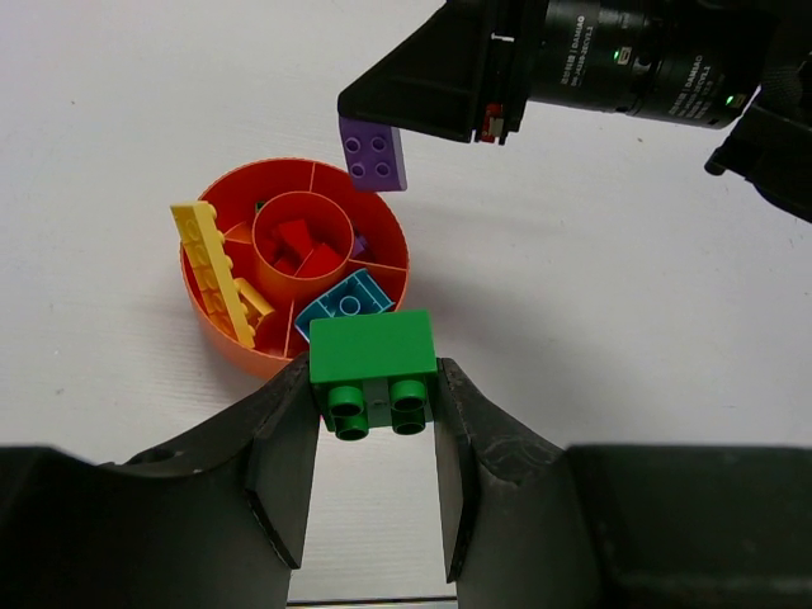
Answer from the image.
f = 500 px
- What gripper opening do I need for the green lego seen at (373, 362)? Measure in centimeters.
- About 3.2 centimeters.
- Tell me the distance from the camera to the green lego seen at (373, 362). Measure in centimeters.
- Approximately 12.6 centimeters.
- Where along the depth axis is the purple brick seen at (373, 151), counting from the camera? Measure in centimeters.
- Around 30.3 centimeters.
